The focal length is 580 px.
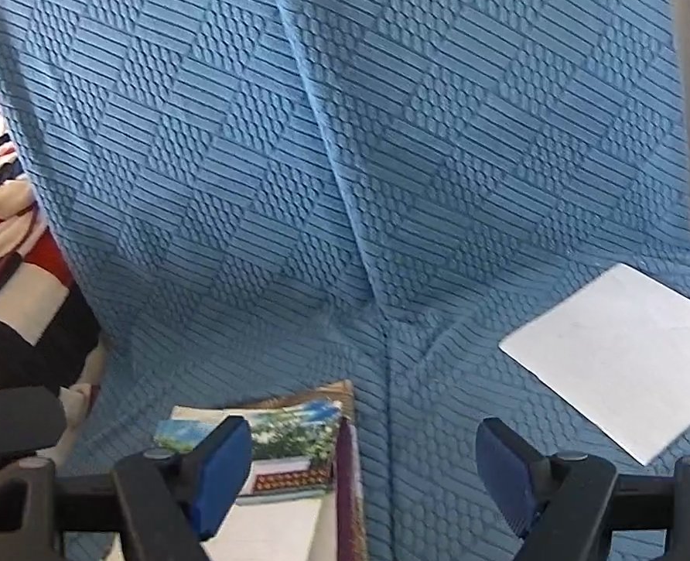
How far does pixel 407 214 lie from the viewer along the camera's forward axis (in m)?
0.518

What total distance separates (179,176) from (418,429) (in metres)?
0.330

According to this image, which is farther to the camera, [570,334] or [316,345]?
[316,345]

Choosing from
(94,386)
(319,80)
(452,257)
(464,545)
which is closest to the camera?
(464,545)

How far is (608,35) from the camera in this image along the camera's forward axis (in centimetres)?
43.0

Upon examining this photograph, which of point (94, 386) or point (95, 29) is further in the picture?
point (94, 386)

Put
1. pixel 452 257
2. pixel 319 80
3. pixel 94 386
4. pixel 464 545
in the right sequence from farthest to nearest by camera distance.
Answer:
pixel 94 386 > pixel 452 257 > pixel 319 80 > pixel 464 545

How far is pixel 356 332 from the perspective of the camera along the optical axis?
580 millimetres

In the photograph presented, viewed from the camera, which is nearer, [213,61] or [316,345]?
[213,61]

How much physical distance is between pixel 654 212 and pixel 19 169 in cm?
83.3

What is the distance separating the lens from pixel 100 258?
1.968ft

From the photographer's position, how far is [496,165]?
1.632ft

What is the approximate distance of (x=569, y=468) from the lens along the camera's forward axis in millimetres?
88

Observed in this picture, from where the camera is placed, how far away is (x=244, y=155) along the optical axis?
530 millimetres

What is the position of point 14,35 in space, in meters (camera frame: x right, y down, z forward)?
(-0.347, -0.258, 0.492)

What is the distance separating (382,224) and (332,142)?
88 mm

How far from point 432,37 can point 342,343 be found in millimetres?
302

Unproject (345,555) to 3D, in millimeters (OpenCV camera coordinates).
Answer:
(-1, 183, 352)

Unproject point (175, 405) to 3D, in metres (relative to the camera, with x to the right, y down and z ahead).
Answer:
(-0.177, 0.128, 0.570)

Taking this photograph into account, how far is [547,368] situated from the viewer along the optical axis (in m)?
0.463

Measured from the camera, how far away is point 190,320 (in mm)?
630

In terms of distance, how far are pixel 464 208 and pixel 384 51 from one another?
0.161m

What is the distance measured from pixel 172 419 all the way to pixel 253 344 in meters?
0.127
